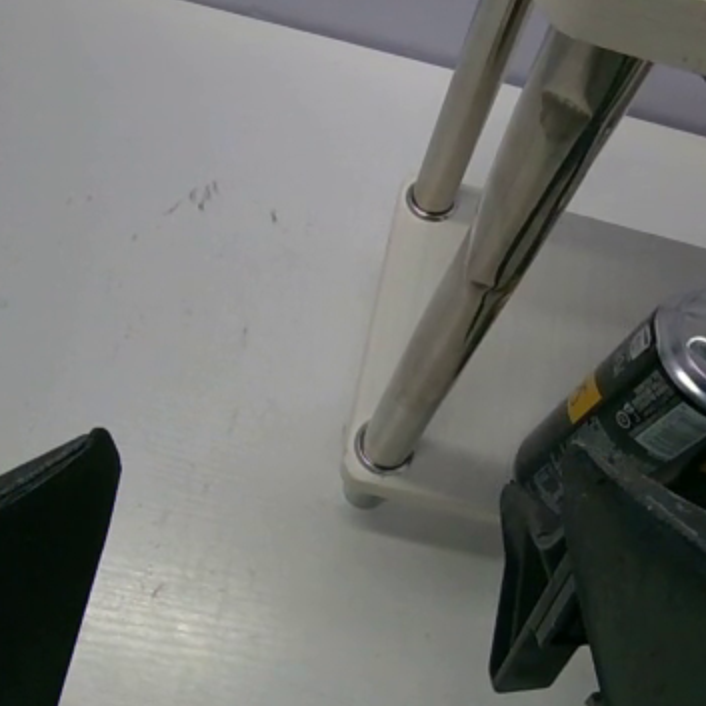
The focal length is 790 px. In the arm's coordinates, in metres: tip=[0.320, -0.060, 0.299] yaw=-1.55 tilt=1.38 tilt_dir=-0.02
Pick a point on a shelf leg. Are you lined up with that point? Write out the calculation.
Shelf leg: at (581, 85)
Where the gripper would land if it went straight down: (249, 659)
Offset right in the image: about 0.046 m
Offset up in the image: about 0.077 m
Image right, in the arm's axes = (cos(yaw), sin(yaw)) = (cos(-1.55), sin(-1.55)) = (0.021, -1.000)
Image up, in the arm's axes = (-sin(yaw), cos(yaw)) = (1.000, 0.021)
Move = offset right * image right + offset up * image up = 0.046 * (0.021, -1.000) + 0.077 * (1.000, 0.021) = (0.078, -0.044) m
Target = tip + move = (0.320, -0.060) + (0.078, -0.044) = (0.398, -0.104) m
Length of the move = sqrt(0.078^2 + (-0.044)^2) = 0.090 m
Lined up (within 0.02 m)? 0.090 >= 0.02, so no
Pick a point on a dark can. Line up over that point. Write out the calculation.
Dark can: at (705, 371)
Where the gripper would land if it went straight down: (249, 659)
Offset right in the image: about 0.136 m
Offset up in the image: about 0.070 m
Image right, in the arm's axes = (cos(yaw), sin(yaw)) = (cos(-1.55), sin(-1.55)) = (0.021, -1.000)
Image up, in the arm's axes = (-sin(yaw), cos(yaw)) = (1.000, 0.021)
Move = offset right * image right + offset up * image up = 0.136 * (0.021, -1.000) + 0.070 * (1.000, 0.021) = (0.073, -0.135) m
Target = tip + move = (0.320, -0.060) + (0.073, -0.135) = (0.393, -0.195) m
Length of the move = sqrt(0.073^2 + (-0.135)^2) = 0.153 m
Lined up already (within 0.02 m)? 0.153 >= 0.02, so no
